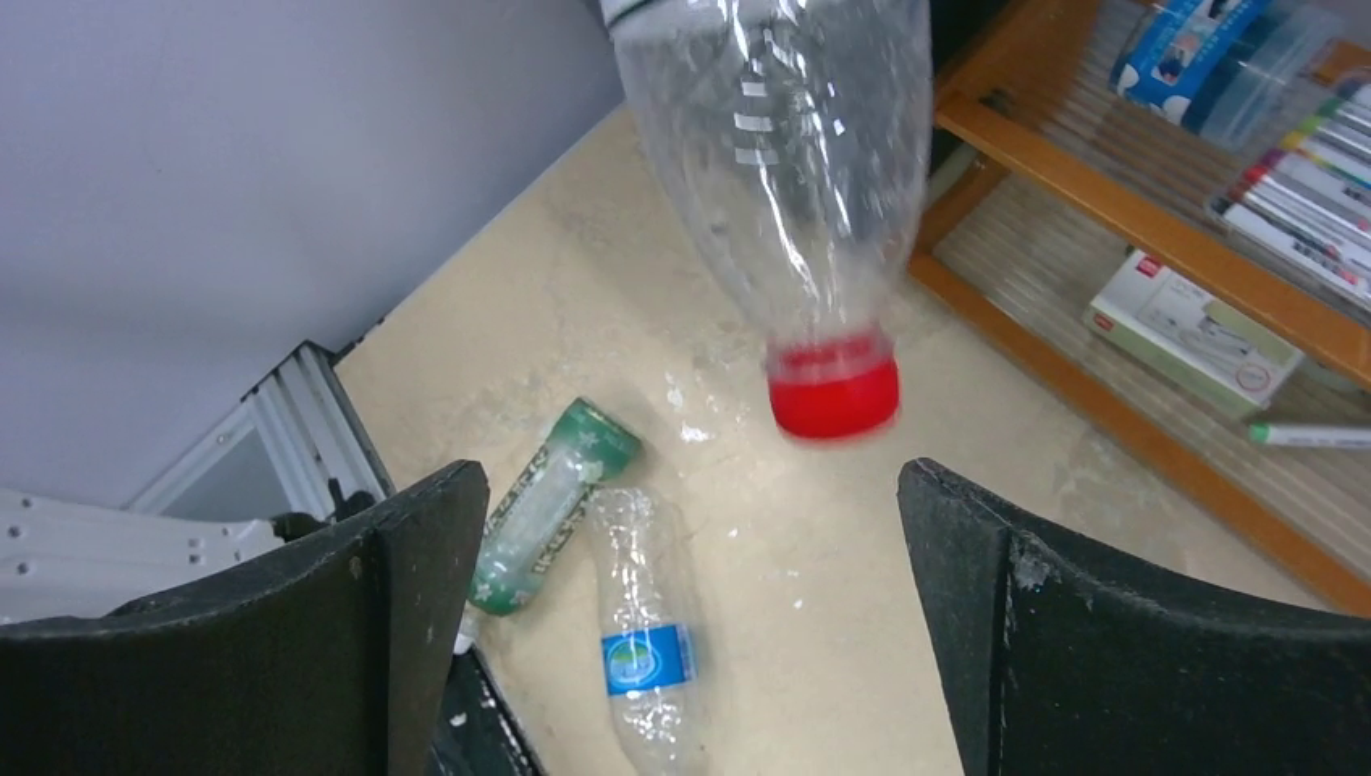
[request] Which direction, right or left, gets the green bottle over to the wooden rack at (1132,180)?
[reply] Right
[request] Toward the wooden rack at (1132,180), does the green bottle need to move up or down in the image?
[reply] Up
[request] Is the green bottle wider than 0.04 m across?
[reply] Yep
